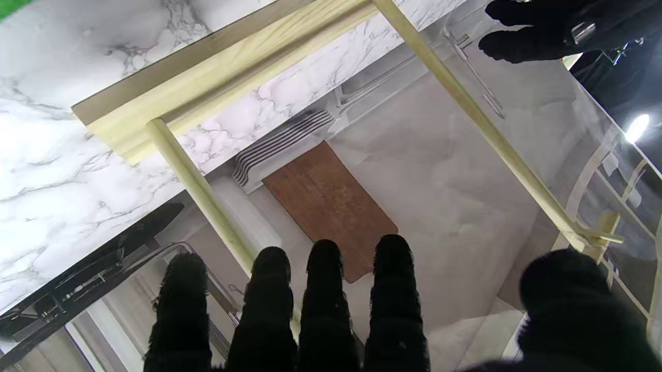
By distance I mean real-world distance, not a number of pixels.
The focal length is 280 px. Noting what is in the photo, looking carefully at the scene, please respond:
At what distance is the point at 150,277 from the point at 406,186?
0.47m

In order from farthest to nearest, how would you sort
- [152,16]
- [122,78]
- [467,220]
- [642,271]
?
[642,271] → [467,220] → [122,78] → [152,16]

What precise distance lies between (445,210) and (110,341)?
1.959 feet

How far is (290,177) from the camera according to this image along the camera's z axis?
50.7 centimetres

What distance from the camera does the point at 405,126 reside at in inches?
24.97

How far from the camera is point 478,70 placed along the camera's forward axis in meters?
0.80

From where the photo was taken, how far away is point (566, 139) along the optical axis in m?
0.85

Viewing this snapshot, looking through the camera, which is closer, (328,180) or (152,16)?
(152,16)

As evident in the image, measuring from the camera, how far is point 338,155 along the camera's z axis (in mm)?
550

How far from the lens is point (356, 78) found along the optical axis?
0.59 m

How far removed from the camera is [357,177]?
551 millimetres

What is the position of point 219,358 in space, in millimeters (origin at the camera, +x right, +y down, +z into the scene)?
(-146, 237, 395)

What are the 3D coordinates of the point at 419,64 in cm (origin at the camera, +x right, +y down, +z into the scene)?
(23.9, -31.1, 69.9)

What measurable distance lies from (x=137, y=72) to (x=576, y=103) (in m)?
1.24

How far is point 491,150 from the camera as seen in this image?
0.69 meters

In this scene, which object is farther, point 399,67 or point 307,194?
point 399,67

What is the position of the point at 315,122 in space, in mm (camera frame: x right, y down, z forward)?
(-14, -129, 537)

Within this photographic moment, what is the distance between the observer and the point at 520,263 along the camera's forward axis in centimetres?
58.5

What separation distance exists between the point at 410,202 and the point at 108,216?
19.07 inches

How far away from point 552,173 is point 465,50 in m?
0.42

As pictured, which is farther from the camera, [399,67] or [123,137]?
[399,67]

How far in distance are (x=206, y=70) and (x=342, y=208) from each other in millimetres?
355

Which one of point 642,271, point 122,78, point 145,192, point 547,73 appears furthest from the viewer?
point 547,73
